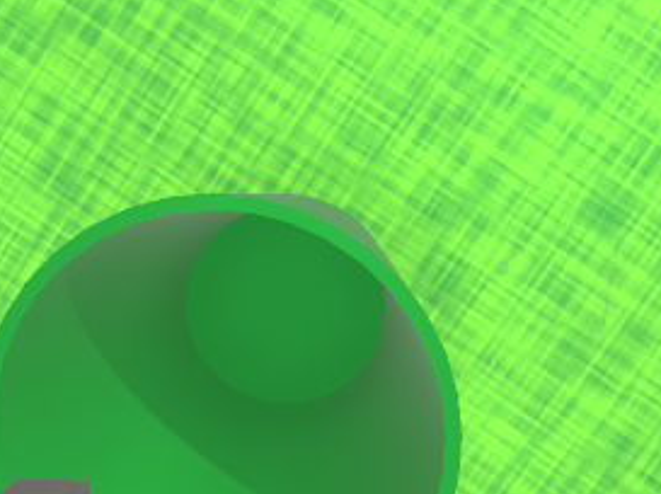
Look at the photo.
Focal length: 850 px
| camera-to-point <267, 78> distance (cm) | 23.8 |
| dist point <604, 415> to the cup near <231, 422> (cm) | 10.5 |
| the cup near <231, 422> depth (from camera) (cm) | 24.0 |
| point <635, 139> depth estimate (cm) | 23.2 |
| real distance point <267, 78> to point <441, 207> (cm) | 6.1 |
